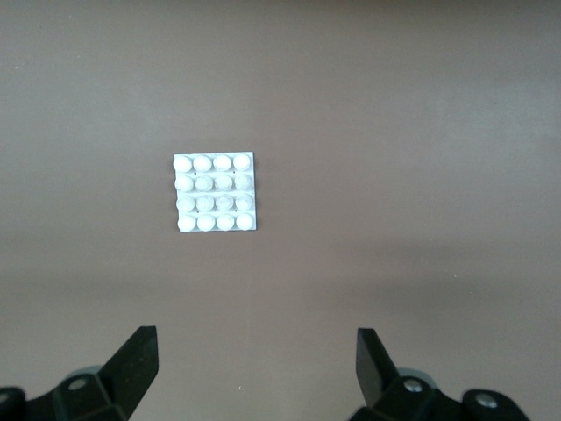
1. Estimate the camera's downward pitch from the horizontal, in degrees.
82°.
